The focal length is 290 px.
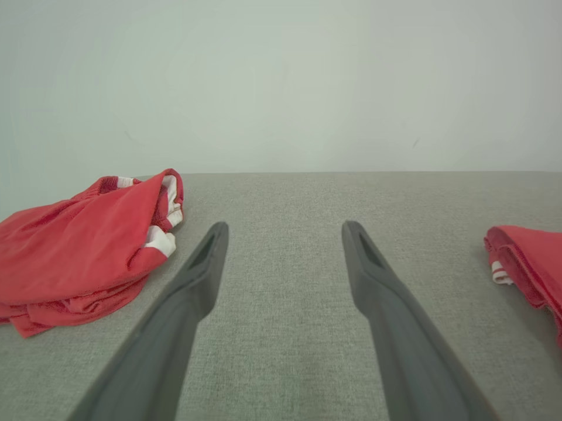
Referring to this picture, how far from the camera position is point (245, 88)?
52.7 cm

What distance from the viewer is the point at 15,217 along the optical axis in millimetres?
269

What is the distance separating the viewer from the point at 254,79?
521mm

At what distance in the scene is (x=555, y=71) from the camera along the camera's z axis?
1.644 feet

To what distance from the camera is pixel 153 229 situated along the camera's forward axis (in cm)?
25.6

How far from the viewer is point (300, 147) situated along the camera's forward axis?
0.58 metres

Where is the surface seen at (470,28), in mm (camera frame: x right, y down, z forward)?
(324, -312, 477)

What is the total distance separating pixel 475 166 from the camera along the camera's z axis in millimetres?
588

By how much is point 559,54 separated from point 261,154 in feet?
1.89

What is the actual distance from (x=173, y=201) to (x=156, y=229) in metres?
0.04

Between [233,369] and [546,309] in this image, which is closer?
[233,369]

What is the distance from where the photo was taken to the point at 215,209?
13.16 inches

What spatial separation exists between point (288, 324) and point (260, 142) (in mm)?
437

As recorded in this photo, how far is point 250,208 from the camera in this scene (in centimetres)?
33.0

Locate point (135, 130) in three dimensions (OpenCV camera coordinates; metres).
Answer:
(-0.288, -0.159, 0.565)

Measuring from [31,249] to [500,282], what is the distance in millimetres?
391

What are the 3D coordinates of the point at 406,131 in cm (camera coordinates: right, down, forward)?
(24.9, -15.7, 55.8)

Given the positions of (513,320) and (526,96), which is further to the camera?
(526,96)

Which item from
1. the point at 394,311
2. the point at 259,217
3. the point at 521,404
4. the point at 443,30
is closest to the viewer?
the point at 394,311

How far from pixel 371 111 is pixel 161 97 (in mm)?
396

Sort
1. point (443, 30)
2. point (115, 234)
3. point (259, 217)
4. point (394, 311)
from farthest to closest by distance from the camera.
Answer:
1. point (443, 30)
2. point (259, 217)
3. point (115, 234)
4. point (394, 311)

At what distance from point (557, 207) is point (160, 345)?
438 millimetres

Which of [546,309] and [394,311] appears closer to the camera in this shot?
[394,311]
